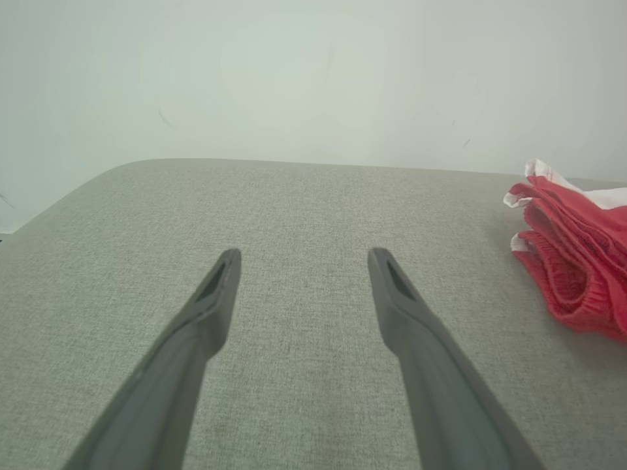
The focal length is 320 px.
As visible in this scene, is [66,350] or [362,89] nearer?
[66,350]

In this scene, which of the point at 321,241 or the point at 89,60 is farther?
the point at 89,60

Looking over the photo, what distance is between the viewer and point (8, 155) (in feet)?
2.16

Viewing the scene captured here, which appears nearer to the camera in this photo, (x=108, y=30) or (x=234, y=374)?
(x=234, y=374)

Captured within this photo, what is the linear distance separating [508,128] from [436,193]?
0.35m

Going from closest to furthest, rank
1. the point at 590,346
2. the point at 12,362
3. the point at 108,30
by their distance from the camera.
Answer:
the point at 12,362
the point at 590,346
the point at 108,30

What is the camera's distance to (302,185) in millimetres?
394

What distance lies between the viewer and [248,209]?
33.7 cm

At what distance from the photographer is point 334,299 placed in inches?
9.22

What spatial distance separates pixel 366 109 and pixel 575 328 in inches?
19.78

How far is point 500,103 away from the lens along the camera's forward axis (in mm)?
591

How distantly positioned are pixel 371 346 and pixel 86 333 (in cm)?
19.8

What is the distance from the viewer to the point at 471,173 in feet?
1.53

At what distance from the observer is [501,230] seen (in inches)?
12.52

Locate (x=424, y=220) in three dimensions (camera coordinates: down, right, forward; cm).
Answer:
(-1.4, 11.3, 32.6)

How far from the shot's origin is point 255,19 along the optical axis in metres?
0.53

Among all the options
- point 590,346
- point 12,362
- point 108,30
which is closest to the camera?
point 12,362

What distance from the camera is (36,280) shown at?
0.25 meters

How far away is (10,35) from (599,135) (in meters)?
1.13

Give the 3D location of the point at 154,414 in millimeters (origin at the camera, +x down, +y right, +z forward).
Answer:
(33, -29, 53)

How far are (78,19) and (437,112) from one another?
669 mm

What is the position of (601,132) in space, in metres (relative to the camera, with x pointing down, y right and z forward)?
(-0.199, 0.555, 0.607)

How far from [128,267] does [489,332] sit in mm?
288
